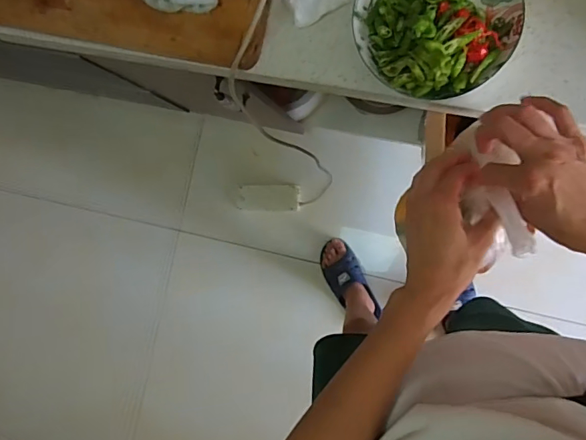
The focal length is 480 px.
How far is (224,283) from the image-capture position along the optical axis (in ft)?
4.968

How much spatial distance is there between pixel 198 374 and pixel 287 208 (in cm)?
58.5

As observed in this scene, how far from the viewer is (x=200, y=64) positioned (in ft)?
2.115

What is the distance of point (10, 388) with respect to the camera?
1731mm

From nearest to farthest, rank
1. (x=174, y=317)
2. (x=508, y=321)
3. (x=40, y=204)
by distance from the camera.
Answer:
1. (x=508, y=321)
2. (x=174, y=317)
3. (x=40, y=204)

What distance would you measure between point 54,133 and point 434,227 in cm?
158.8

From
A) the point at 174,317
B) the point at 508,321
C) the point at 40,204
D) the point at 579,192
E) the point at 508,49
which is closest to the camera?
the point at 579,192

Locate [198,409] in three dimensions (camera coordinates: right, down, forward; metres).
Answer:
(-0.273, 0.563, 1.495)

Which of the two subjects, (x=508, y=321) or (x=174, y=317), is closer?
(x=508, y=321)

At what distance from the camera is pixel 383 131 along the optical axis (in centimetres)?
123.2

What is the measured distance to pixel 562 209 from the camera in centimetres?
34.7

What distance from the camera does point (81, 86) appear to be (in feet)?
5.853

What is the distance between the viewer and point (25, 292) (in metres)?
1.779

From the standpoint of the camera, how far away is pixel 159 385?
149.2cm

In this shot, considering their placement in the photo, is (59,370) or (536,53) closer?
(536,53)

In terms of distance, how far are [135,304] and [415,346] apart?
1.663 meters

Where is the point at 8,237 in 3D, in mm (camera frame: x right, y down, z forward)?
(-952, 54, 1728)

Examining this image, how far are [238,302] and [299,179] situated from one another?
436 mm

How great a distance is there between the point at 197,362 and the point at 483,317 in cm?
109.8

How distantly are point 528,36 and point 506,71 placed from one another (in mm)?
50

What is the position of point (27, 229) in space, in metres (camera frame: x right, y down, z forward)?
(-0.893, 0.027, 1.732)

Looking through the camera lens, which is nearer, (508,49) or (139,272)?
(508,49)

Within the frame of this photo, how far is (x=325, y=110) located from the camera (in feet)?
4.114
